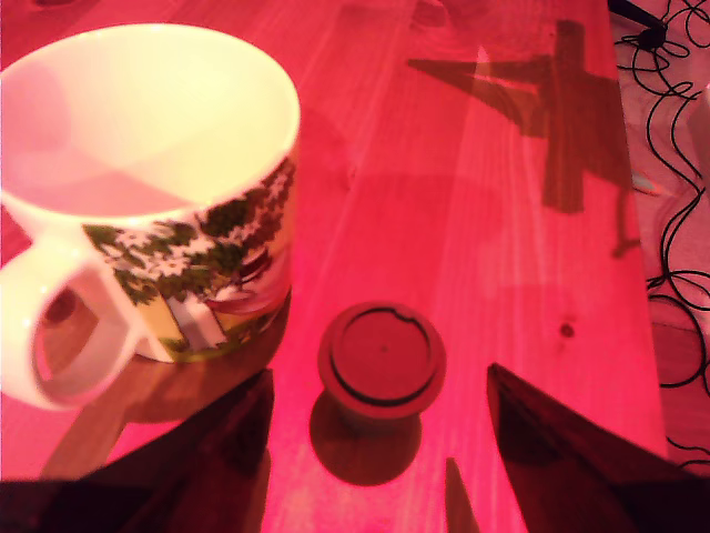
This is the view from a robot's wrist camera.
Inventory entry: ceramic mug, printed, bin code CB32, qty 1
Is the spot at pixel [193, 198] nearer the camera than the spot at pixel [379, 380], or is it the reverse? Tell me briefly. Closer: the spot at pixel [379, 380]
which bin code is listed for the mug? The listed bin code is CB32.
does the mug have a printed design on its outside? Yes, it does.
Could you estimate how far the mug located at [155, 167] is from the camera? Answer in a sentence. That's 7.3 inches.
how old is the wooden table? Can't tell from the photo.
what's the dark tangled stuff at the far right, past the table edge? It's a tangle of thin black cables.
